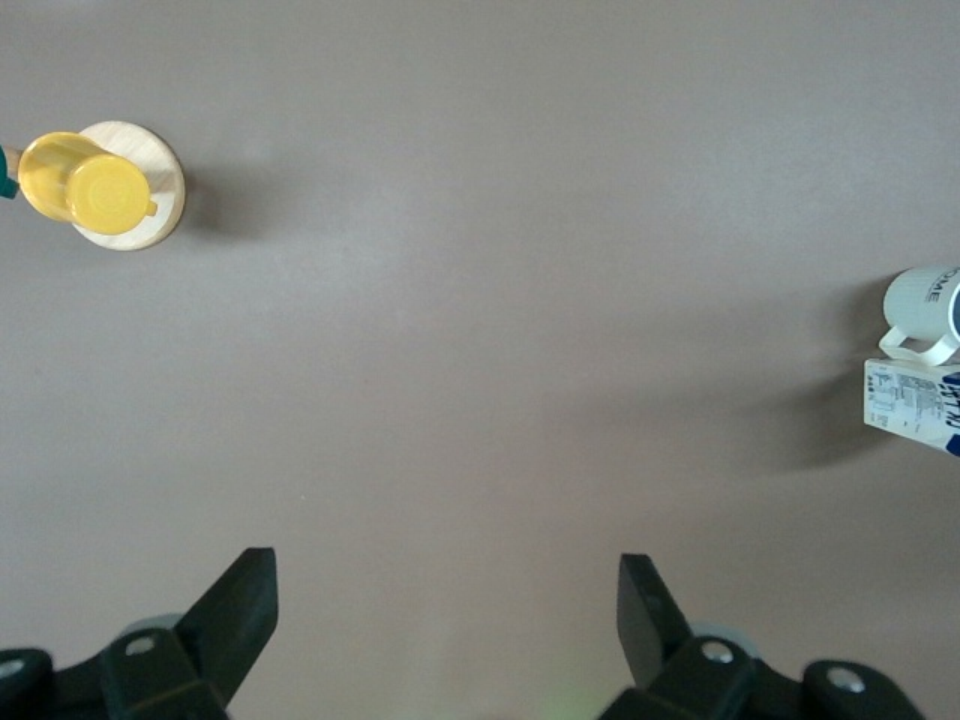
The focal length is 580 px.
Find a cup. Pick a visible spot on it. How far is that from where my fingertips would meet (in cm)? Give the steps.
Where the fingertips would meet: at (448, 586), depth ≈ 16.4 cm
Cup: at (78, 183), depth ≈ 45.8 cm
Forward = object depth − fingertip depth = 45.8 − 16.4 = 29.4 cm
Right of the fingertips ≈ -31.3 cm
Down from the fingertips ≈ -20.8 cm
Straight-line distance = √(forward² + right² + down²) = √(29.4² + (-31.3)² + (-20.8)²) = 47.7 cm
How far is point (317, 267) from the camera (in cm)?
61.7
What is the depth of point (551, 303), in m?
0.62
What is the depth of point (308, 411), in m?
0.64
